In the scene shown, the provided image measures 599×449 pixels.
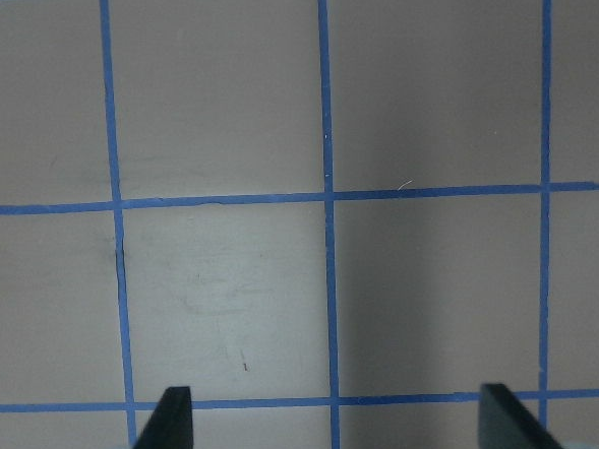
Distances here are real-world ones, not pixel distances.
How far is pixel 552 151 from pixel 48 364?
0.628 meters

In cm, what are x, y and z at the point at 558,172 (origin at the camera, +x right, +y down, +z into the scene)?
(28.8, -5.8, 52.4)

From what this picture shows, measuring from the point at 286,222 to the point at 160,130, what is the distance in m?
0.176

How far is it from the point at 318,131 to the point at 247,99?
87 millimetres

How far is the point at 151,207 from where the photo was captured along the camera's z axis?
0.536m

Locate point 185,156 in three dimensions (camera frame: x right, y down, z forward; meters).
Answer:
(-0.129, -0.076, 0.531)

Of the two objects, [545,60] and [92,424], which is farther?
[92,424]

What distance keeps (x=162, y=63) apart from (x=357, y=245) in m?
0.299

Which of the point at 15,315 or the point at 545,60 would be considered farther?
the point at 15,315

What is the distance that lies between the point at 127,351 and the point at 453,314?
1.245 feet

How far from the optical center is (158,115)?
52.8 centimetres

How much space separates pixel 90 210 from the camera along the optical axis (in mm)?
538

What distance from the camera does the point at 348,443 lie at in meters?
0.552

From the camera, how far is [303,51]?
1.704ft

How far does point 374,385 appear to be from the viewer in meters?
0.546

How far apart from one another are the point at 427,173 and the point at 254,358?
0.290 meters

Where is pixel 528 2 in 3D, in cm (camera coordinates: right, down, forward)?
(24.8, -24.1, 51.0)

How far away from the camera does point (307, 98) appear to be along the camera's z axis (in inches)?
20.60

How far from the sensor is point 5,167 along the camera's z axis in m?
0.535

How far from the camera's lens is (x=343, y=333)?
21.36 inches
